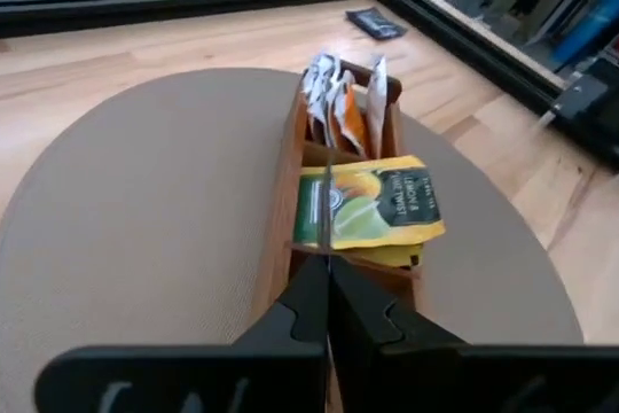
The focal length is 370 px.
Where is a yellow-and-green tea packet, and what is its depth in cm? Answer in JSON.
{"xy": [385, 213], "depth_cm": 18.9}
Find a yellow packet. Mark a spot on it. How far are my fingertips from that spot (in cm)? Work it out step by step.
Where the fingertips would meet: pixel (327, 274), depth ≈ 11.0 cm
Yellow packet: pixel (393, 256), depth ≈ 18.2 cm
Ahead = object depth - fingertip depth = 18.2 - 11.0 = 7.2 cm
Right of the fingertips ≈ 3.9 cm
Down from the fingertips ≈ 0.4 cm
Total distance = √(ahead² + right² + down²) = √(7.2² + 3.9² + 0.4²) = 8.2 cm
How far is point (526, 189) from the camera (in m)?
0.359
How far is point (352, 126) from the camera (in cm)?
23.3
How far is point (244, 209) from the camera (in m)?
0.242
